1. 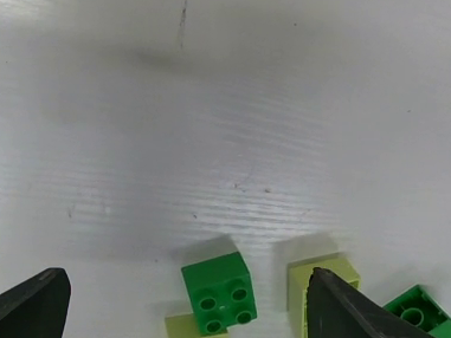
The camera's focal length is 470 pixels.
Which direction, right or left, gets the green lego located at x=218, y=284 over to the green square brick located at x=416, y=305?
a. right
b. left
a

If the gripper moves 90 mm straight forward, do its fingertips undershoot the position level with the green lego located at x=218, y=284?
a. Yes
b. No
b

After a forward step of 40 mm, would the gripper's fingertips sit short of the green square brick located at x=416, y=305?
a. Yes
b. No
a

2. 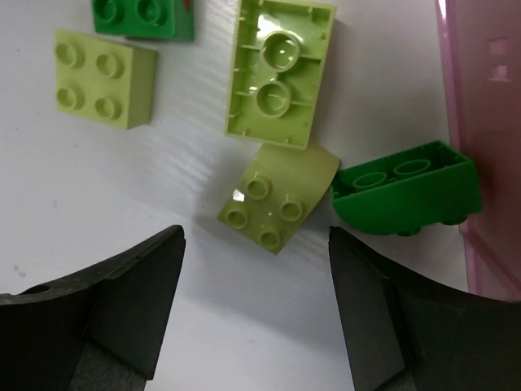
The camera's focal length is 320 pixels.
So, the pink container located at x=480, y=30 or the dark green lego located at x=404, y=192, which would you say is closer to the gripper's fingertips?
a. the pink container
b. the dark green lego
b

